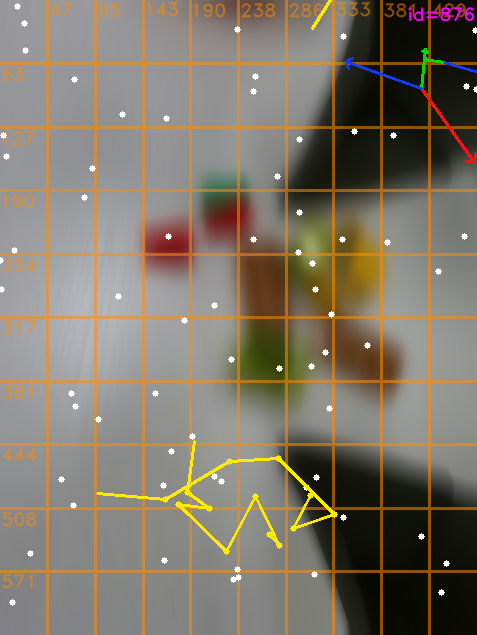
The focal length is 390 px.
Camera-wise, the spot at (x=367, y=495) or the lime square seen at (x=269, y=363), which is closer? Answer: spot at (x=367, y=495)
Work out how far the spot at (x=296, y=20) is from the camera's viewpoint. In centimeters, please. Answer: 36.9
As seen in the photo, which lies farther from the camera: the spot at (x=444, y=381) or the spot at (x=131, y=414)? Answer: spot at (x=444, y=381)
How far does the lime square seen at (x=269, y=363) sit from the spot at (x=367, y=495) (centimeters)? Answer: 13.0
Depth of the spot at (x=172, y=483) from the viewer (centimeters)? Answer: 21.7
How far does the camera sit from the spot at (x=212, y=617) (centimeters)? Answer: 20.1
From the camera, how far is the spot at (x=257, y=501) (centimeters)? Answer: 22.4
